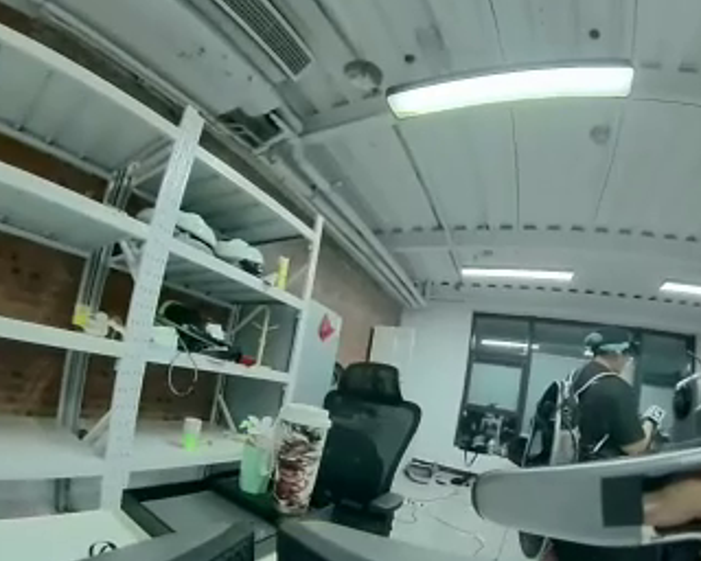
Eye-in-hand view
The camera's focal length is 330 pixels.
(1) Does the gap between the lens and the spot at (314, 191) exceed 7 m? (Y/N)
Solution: N
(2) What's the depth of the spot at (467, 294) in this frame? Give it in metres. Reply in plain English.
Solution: I'd estimate 5.5 m.
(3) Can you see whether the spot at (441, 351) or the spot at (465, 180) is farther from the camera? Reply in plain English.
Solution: The spot at (441, 351), it's more distant.
